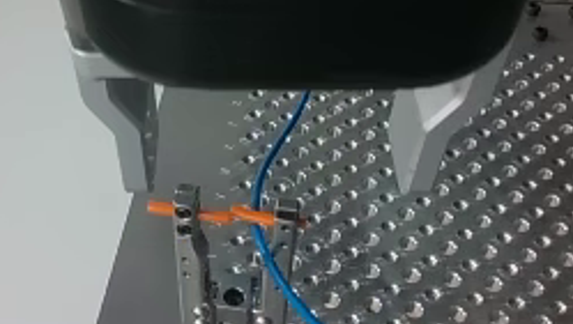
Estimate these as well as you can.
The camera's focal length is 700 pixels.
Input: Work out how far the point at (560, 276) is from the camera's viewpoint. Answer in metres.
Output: 0.37 m
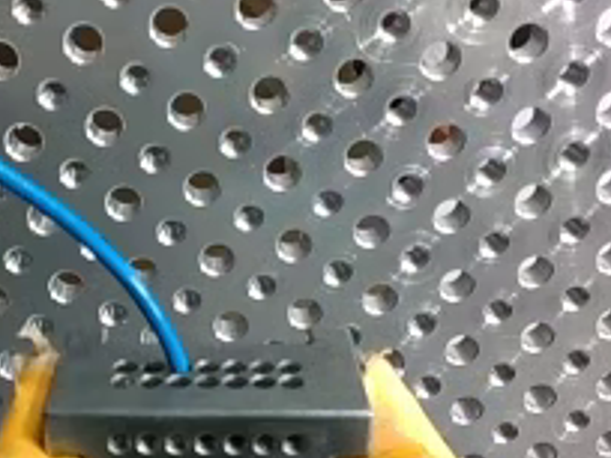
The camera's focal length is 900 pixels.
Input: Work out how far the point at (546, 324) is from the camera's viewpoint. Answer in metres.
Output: 0.25 m
